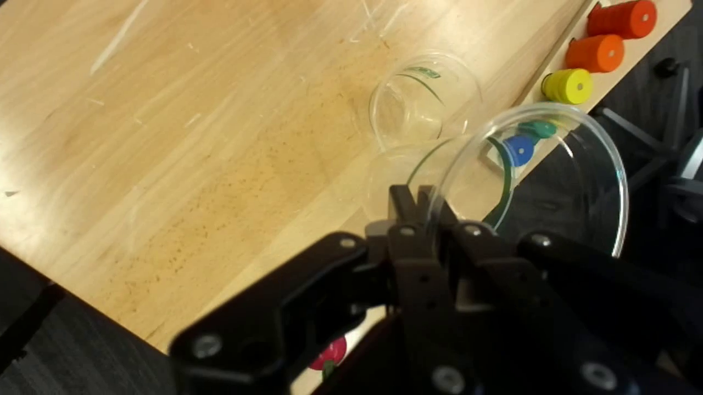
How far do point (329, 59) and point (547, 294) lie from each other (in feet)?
1.135

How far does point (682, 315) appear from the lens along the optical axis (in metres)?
0.092

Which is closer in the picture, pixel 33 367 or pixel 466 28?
pixel 466 28

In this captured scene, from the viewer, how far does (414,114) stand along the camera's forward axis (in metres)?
0.423

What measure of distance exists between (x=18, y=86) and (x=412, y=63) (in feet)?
1.149

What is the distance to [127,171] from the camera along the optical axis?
0.365 meters

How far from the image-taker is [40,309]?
1.131 m

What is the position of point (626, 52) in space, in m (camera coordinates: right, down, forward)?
(0.322, -0.172, 0.474)

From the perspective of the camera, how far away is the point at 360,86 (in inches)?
15.89

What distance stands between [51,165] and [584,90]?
1.683 feet

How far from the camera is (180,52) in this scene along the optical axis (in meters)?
0.359

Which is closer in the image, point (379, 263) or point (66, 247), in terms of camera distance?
point (379, 263)

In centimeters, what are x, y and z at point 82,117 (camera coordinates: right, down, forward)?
(-23.4, -7.1, 34.9)

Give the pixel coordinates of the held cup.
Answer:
(549, 164)

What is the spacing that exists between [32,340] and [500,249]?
1481 mm

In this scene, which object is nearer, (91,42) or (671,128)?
(91,42)

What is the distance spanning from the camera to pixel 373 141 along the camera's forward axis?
1.368 feet

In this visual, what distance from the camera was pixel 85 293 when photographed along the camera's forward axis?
375mm
